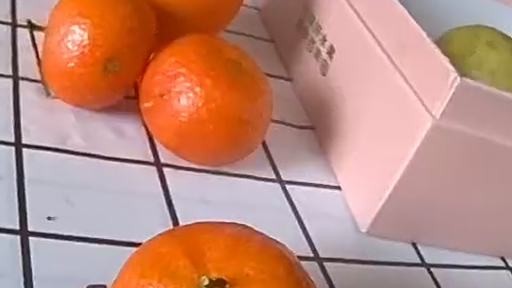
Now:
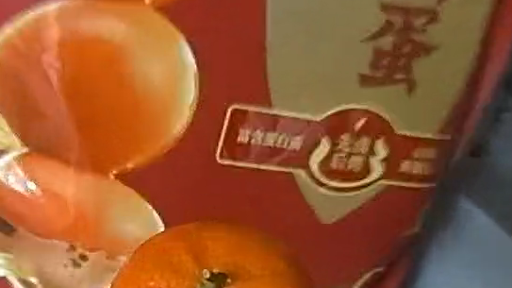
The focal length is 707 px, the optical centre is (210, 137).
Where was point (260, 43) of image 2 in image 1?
out of view
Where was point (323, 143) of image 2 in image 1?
out of view
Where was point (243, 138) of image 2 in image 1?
out of view
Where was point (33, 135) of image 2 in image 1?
out of view
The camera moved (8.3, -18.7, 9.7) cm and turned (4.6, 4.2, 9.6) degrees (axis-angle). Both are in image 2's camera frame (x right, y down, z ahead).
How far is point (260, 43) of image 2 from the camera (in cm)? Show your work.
Same point in image 1: out of view, so can't triangulate
Depth by eye ≈ 27.4 cm
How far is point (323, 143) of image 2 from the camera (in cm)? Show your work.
Same point in image 1: out of view, so can't triangulate
Depth by eye ≈ 29.8 cm
